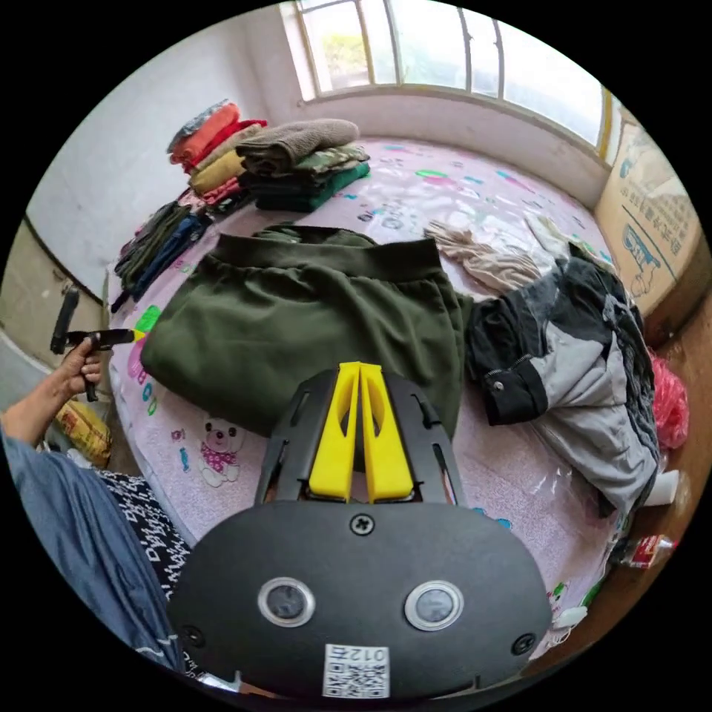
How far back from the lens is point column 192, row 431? Estimated at 0.307 metres.
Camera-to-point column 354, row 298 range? 0.286 metres, roughly.
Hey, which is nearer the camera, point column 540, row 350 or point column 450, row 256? Point column 540, row 350, I think.
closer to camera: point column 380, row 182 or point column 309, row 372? Point column 309, row 372 is closer to the camera.
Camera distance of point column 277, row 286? The camera is 0.329 metres from point column 277, row 286.
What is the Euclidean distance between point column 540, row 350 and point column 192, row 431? About 0.647 metres.
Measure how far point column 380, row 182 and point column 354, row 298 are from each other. 0.714 metres
